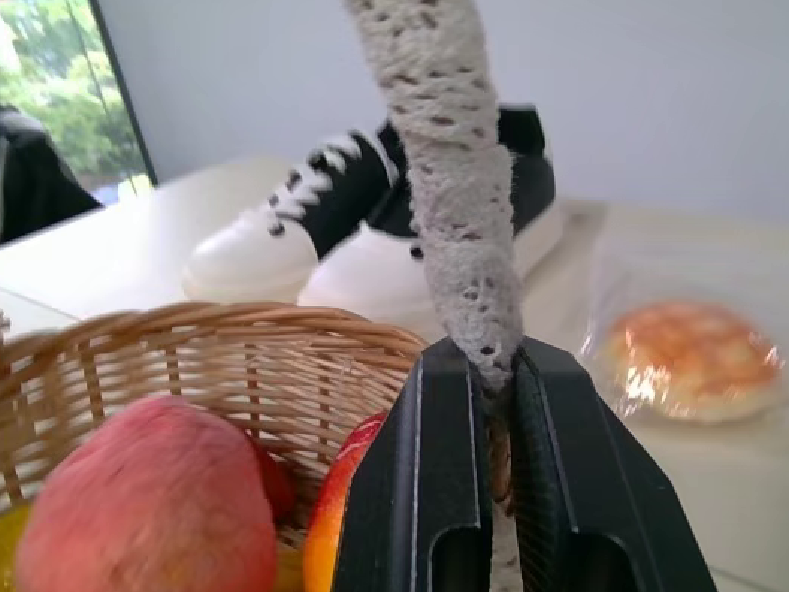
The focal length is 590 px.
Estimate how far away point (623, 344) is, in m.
0.323
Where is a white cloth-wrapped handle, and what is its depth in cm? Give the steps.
Position in the image: (450, 153)
Opposite edges: (412, 196), (509, 166)
Apparent size = √((509 - 412)² + (196 - 166)²) = 102 px
Actual size ≈ 1.4 cm
Distance = focal length × actual size / apparent size = 590 × 1.4 / 102 = 8.1 cm
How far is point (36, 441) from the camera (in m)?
0.222
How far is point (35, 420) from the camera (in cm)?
22.1
